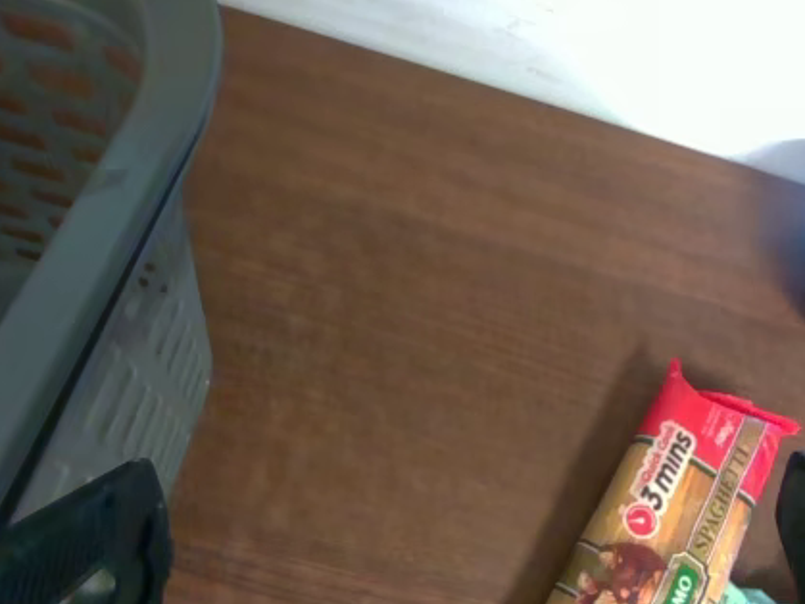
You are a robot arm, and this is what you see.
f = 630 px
- Is the grey perforated basket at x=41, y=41 right of the gripper or left of it?
- Left, no doubt.
- The grey perforated basket is how far from the camera in mm?
- The camera is 226 millimetres from the grey perforated basket.
